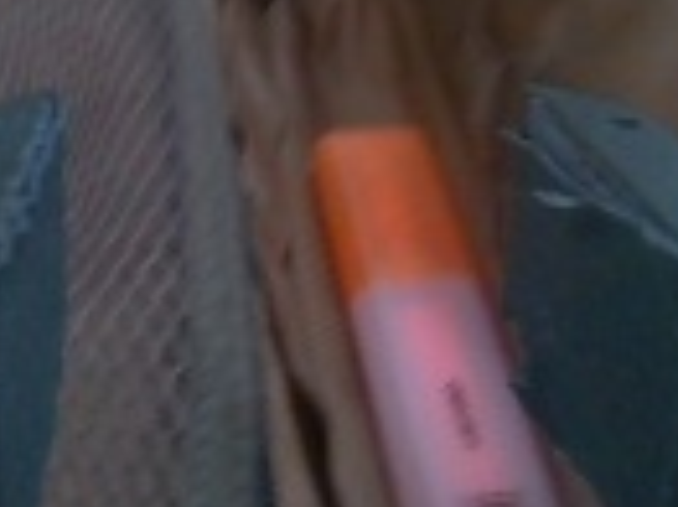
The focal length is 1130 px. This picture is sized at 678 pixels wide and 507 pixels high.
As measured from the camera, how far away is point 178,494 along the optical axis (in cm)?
14.7

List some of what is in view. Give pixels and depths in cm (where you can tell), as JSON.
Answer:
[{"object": "mesh pocket", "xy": [100, 137]}, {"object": "orange highlighter", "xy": [447, 400], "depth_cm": 19.1}]

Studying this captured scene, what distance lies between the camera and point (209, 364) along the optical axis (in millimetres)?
155

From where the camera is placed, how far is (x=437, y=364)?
0.640 ft

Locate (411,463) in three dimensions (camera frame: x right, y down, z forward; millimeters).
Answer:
(11, 33, 187)

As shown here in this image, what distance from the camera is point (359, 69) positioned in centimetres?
24.9

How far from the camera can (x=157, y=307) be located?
16.2cm

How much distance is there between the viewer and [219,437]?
0.492 ft

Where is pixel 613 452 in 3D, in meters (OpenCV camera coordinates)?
(0.019, 0.014, 0.087)

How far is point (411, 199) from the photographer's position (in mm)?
217

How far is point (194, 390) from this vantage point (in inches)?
6.05

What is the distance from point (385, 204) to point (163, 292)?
2.55 inches

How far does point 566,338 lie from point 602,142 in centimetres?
1.6

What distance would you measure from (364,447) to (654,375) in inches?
4.69

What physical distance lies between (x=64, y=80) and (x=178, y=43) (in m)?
0.021
